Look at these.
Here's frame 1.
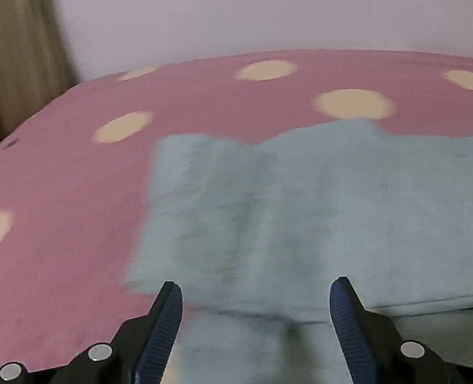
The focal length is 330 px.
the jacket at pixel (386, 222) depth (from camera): 245mm
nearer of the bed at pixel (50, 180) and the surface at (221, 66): the bed at pixel (50, 180)
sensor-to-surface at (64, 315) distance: 250mm
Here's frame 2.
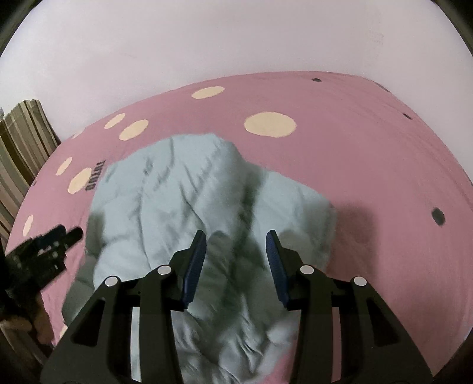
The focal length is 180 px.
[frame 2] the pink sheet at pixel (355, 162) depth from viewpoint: 270mm
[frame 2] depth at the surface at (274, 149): 316mm
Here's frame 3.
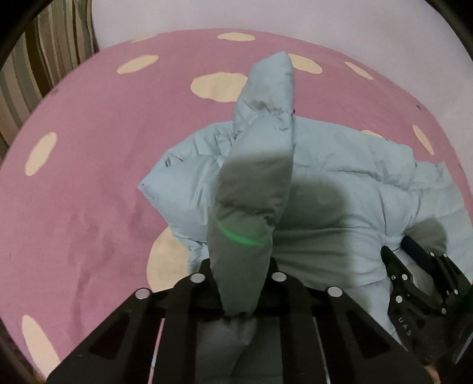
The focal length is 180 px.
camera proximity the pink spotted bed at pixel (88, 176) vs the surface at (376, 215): the surface at (376, 215)
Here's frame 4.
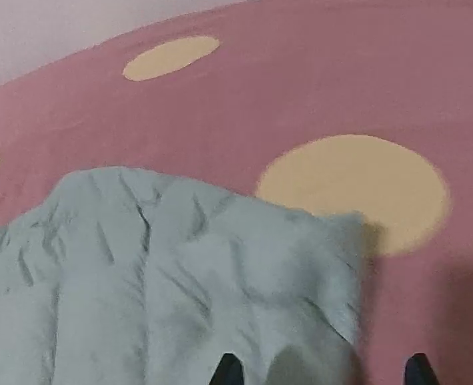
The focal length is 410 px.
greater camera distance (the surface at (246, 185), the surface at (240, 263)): the surface at (246, 185)
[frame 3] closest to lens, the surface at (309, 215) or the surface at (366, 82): the surface at (309, 215)
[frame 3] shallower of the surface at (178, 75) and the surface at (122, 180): the surface at (122, 180)
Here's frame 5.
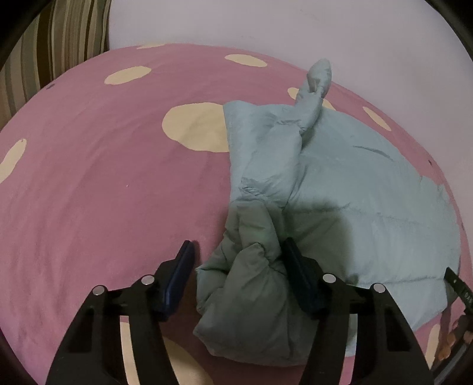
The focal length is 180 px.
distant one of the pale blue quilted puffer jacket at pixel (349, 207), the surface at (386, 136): the surface at (386, 136)
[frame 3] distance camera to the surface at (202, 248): 126mm
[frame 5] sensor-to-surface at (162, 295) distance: 65mm
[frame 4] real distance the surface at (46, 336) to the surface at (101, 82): 319mm
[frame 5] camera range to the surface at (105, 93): 204mm
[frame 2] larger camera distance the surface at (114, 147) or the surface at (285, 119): the surface at (114, 147)
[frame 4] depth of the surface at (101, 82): 441mm
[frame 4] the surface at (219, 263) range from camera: 196mm
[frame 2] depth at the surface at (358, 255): 177mm
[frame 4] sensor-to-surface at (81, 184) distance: 270mm
